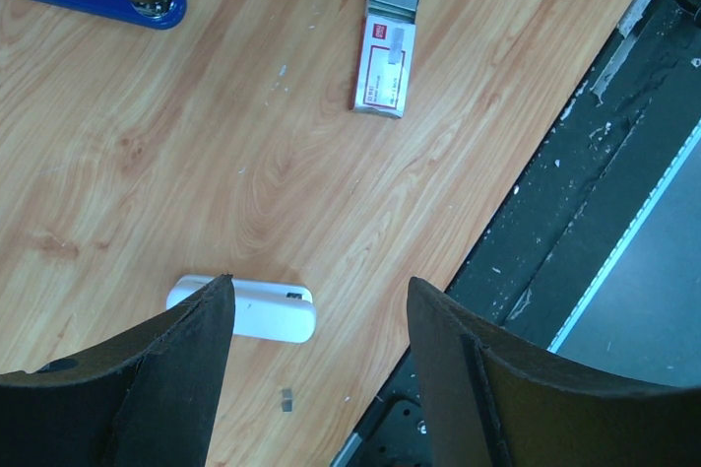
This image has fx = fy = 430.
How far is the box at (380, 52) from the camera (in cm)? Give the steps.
True size ≈ 3.7 cm
Endpoints: (362, 50), (410, 56)
Size in the image = √((410 − 362)² + (56 − 50)²) = 48 px
Distance = focal length × true size ÷ size in the image = 430 × 3.7 ÷ 48 = 33.1 cm
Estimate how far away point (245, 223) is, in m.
0.330
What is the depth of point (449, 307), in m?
0.112
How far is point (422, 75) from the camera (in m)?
0.334
